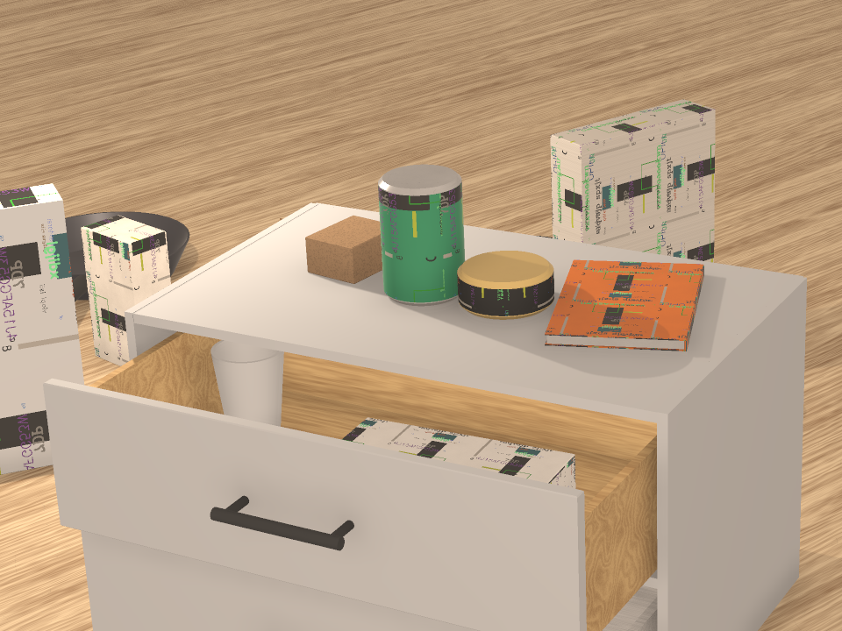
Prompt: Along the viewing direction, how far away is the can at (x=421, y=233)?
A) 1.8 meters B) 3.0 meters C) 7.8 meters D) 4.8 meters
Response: A)

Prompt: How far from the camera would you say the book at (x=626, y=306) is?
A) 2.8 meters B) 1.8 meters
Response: B)

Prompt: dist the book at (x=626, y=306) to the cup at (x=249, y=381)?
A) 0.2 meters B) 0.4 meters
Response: B)

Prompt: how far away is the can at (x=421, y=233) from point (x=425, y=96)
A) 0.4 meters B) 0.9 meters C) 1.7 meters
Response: C)

